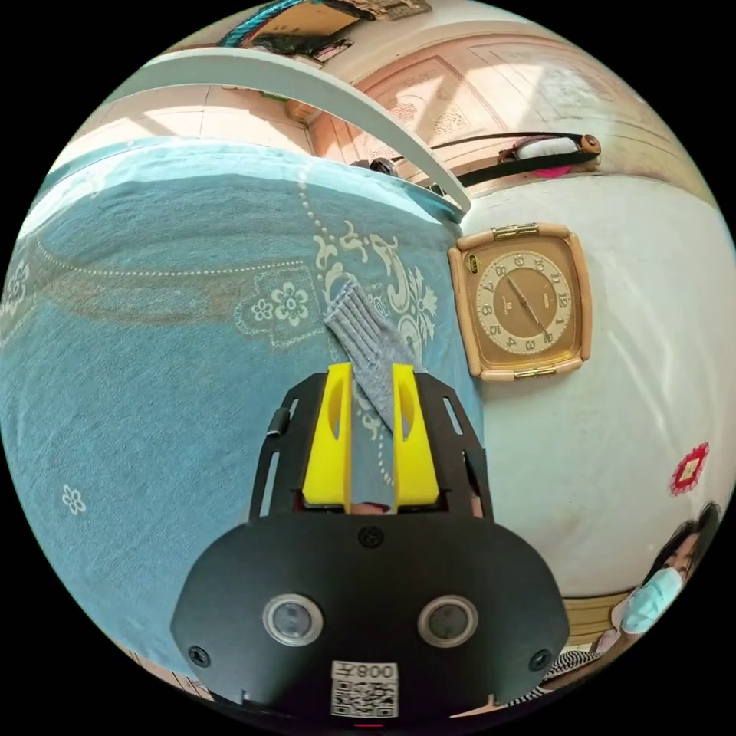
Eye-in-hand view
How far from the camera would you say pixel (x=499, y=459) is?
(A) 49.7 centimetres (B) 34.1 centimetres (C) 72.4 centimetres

(C)

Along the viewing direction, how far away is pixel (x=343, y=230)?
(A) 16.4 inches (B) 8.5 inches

(B)

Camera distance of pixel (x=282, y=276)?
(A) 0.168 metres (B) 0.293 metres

(A)

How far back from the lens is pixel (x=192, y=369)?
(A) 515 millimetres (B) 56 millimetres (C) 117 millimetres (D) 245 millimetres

(C)

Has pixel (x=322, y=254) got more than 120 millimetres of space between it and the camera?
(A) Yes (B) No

(A)

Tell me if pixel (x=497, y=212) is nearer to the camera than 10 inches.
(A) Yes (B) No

(B)

